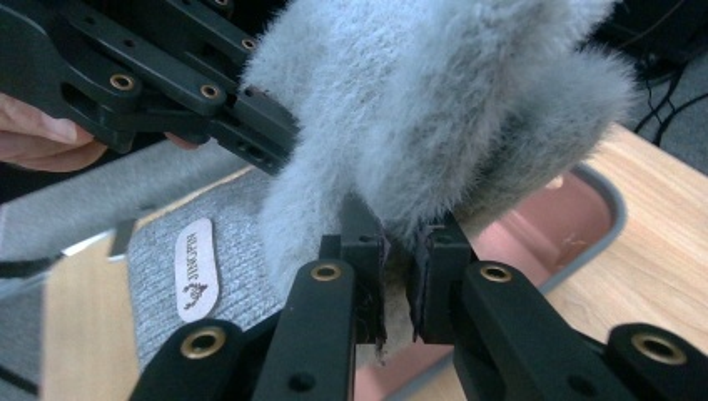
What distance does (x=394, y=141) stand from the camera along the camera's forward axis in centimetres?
8.4

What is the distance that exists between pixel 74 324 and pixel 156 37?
0.321 meters

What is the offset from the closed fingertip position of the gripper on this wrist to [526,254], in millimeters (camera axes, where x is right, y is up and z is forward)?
(139, -40, 197)

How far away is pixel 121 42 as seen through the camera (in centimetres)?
11.0

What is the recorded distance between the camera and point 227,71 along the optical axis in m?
0.142

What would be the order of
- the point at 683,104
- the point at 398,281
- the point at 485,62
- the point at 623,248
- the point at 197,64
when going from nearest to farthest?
the point at 485,62
the point at 398,281
the point at 197,64
the point at 623,248
the point at 683,104

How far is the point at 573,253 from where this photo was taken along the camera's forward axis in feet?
0.913

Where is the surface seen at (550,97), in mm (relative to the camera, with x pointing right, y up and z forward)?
(47, 24, 86)

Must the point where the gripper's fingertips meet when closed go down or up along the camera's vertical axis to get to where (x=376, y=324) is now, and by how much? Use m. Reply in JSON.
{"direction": "down", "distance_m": 0.023}

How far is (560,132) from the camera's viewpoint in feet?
0.278

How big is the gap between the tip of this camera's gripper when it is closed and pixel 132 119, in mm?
86

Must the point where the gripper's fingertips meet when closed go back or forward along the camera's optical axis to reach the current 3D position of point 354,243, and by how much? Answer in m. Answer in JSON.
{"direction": "back", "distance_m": 0.033}

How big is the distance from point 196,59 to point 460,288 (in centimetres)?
12.6

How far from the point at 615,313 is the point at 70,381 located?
0.442m

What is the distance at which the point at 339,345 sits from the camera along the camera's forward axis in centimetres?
5.3

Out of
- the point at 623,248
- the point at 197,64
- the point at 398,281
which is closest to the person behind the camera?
the point at 398,281

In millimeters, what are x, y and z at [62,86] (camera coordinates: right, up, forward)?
(-86, 34, 107)

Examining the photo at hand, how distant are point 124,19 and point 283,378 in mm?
144

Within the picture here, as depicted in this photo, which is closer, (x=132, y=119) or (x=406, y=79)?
(x=406, y=79)

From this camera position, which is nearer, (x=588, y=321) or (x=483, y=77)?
(x=483, y=77)

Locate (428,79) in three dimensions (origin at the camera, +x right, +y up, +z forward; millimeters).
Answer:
(16, 25, 76)

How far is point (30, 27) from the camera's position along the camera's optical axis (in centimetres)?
9.6

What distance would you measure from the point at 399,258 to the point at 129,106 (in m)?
0.093

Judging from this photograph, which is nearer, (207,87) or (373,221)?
(373,221)

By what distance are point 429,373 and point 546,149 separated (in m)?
0.149

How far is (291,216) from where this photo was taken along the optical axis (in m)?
0.102

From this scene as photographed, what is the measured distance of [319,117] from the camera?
0.309ft
